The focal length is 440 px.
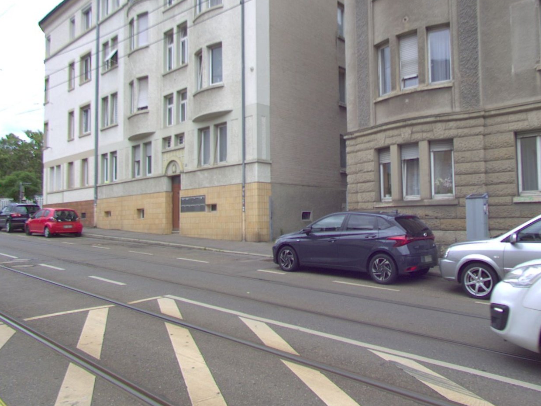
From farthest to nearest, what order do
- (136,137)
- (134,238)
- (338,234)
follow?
1. (136,137)
2. (134,238)
3. (338,234)

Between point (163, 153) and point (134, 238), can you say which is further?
point (163, 153)

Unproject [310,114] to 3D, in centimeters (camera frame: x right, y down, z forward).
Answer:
(181, -383, 1928)

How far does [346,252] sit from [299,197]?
944 centimetres

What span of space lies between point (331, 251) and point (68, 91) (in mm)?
27159

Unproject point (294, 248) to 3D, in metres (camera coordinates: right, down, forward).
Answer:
(0.57, 1.05, 10.27)

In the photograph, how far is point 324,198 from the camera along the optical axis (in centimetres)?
1985

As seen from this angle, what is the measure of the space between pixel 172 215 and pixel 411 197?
1288 centimetres

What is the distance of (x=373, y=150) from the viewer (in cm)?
1339

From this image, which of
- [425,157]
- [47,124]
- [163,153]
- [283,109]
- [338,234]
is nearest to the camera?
[338,234]

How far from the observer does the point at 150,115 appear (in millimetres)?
22372

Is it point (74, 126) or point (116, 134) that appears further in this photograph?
point (74, 126)

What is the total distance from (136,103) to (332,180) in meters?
10.9

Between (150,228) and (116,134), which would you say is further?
(116,134)

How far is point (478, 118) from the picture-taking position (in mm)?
11193

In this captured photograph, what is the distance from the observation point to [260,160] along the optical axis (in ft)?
56.0

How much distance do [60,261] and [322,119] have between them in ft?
41.1

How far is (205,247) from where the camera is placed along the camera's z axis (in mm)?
15622

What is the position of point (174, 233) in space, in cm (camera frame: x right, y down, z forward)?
(-433, 133, 2016)

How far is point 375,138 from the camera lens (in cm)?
1322

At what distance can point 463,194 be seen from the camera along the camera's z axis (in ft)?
37.3

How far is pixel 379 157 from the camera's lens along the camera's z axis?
13.4 meters

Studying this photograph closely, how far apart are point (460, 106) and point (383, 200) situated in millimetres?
3363
